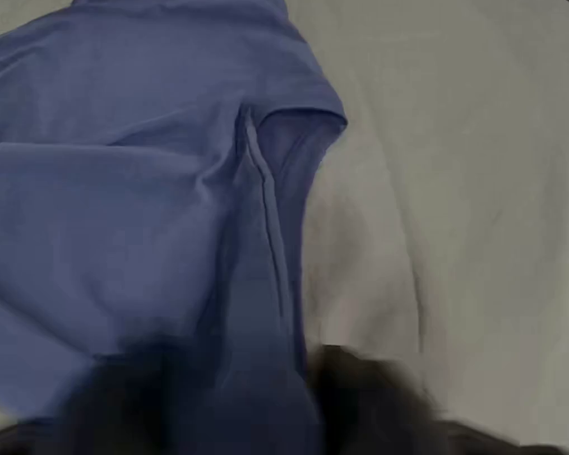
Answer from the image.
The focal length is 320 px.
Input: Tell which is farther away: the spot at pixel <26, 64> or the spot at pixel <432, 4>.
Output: the spot at pixel <432, 4>
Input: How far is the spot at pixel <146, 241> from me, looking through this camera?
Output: 17.6 centimeters
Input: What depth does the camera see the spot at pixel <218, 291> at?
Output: 16.7 centimeters
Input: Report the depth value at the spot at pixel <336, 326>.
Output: 12.1 centimeters
